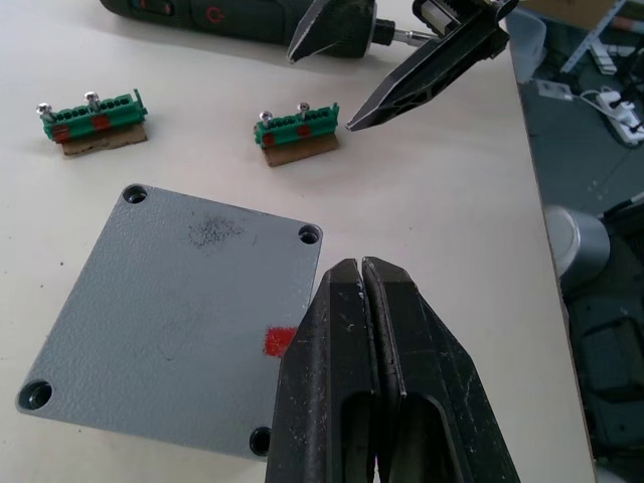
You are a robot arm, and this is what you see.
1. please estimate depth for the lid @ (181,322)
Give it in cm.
11.4 centimetres
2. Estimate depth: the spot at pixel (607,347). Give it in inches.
11.2 inches
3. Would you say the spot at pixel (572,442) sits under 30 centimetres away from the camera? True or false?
true
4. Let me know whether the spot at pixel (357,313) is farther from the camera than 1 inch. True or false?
true
